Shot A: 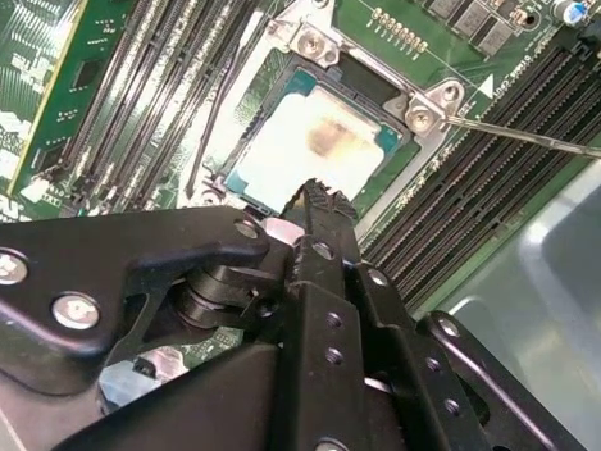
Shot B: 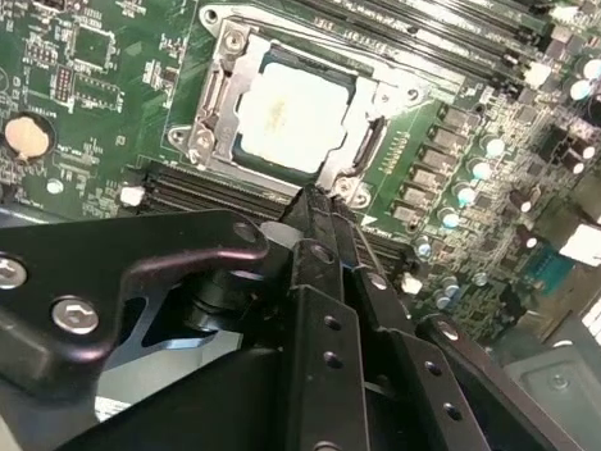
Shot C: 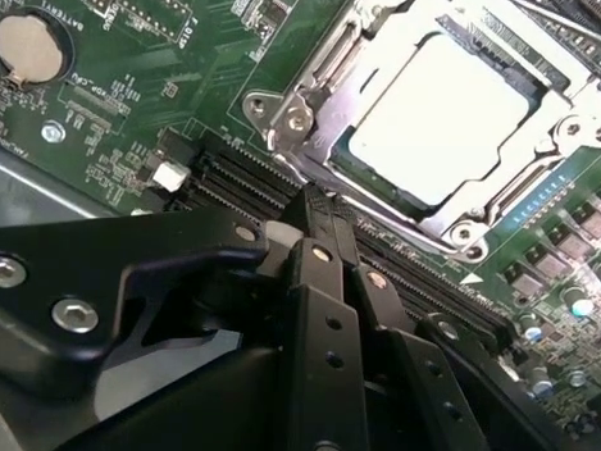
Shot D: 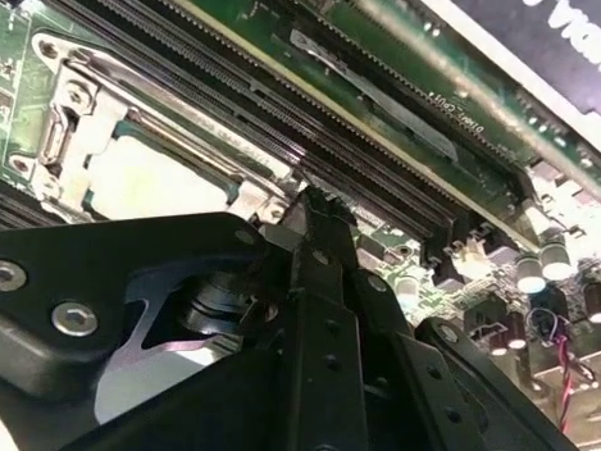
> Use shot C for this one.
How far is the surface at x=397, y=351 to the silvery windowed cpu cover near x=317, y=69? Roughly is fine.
Around 9 centimetres.
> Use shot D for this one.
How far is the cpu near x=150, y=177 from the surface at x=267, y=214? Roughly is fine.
Around 4 centimetres.
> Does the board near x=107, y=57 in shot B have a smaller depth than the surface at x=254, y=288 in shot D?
Nope.
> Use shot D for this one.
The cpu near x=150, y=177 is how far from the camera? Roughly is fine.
Around 16 centimetres.
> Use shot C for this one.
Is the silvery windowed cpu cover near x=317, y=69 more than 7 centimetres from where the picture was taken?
Yep.
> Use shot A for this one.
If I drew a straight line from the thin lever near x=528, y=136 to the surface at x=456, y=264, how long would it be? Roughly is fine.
Around 6 centimetres.
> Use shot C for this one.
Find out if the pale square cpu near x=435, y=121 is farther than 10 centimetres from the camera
Yep.
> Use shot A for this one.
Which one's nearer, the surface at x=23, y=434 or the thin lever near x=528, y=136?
The surface at x=23, y=434.
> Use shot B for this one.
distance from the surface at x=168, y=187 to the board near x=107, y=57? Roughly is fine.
Around 6 centimetres.
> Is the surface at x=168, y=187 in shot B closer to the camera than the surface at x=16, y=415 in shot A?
Nope.
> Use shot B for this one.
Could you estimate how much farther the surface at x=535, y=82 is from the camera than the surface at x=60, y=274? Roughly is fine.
Around 14 centimetres.
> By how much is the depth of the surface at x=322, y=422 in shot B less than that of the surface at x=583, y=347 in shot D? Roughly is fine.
11 centimetres.
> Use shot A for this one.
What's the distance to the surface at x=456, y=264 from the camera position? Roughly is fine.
Around 22 centimetres.
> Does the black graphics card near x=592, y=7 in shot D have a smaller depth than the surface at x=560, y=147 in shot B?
Yep.
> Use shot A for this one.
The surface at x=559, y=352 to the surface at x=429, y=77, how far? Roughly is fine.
Around 10 centimetres.
